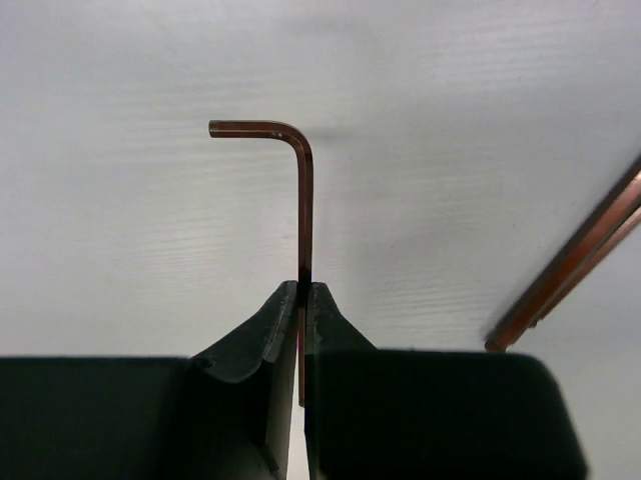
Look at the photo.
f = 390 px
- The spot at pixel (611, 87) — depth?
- 17.0 cm.
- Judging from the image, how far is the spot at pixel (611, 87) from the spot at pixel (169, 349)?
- 26.8 cm.
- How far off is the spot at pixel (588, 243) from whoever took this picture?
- 19.4 cm.
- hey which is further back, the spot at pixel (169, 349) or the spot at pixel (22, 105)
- The spot at pixel (169, 349).
